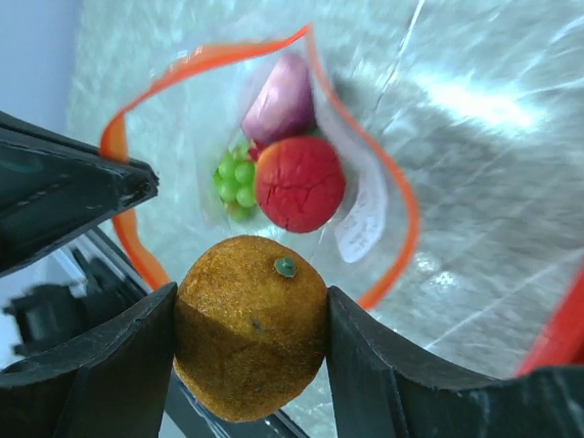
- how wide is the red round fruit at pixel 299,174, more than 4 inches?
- no
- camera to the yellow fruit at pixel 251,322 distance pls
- Close to 4.7 inches.
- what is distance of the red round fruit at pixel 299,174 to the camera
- Its depth is about 10.6 inches.
